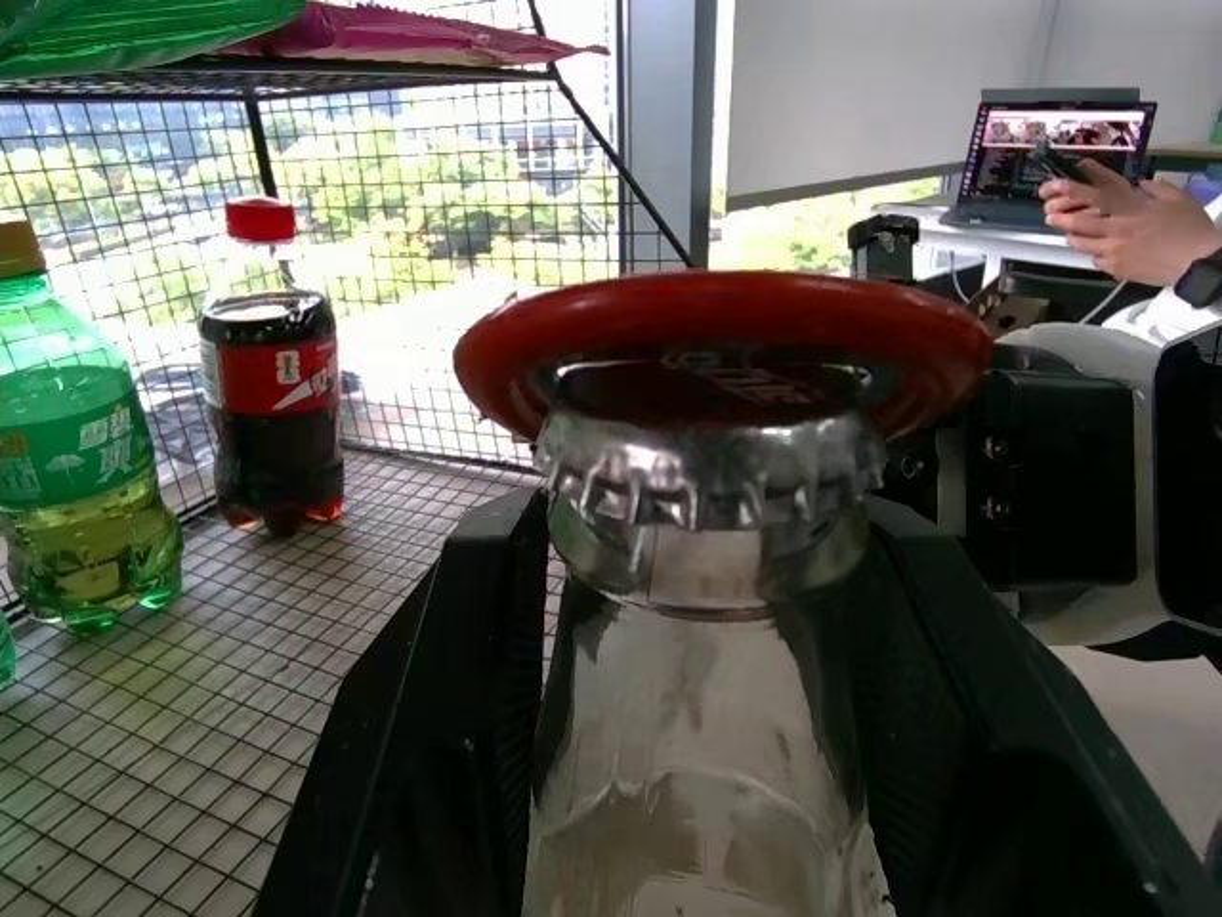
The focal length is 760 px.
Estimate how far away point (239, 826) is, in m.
0.227
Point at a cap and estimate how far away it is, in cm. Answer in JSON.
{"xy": [252, 218], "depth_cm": 33.9}
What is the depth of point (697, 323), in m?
0.064
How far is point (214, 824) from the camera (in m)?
0.228
